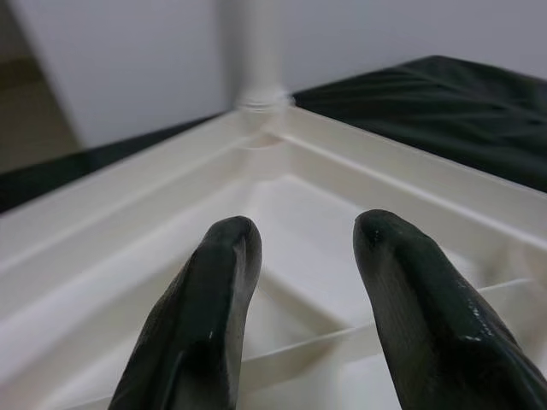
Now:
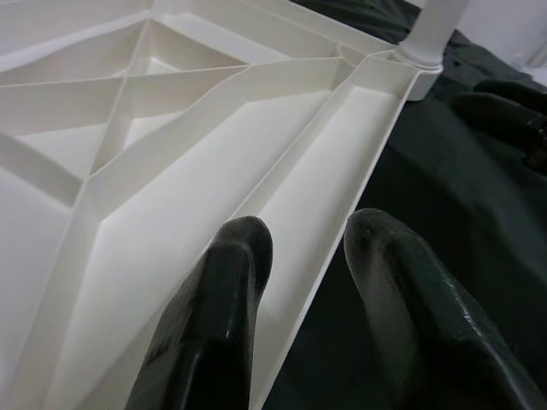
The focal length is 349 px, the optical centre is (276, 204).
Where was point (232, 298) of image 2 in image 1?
on the gripper
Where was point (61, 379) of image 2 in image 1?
out of view
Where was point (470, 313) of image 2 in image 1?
on the gripper
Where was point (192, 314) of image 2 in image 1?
on the gripper
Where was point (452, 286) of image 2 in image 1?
on the gripper
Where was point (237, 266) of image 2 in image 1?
on the gripper
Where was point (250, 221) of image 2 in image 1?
on the gripper
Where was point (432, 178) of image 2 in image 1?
out of view
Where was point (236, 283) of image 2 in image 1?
on the gripper
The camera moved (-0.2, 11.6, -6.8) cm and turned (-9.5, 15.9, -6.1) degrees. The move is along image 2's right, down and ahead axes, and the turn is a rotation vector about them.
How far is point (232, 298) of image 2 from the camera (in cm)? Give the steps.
Match in image 1: it moves with the camera, so can't triangulate
Depth by eye: about 6.2 cm
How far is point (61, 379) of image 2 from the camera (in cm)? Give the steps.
Match in image 1: out of view, so can't triangulate
Depth by eye: about 11.3 cm
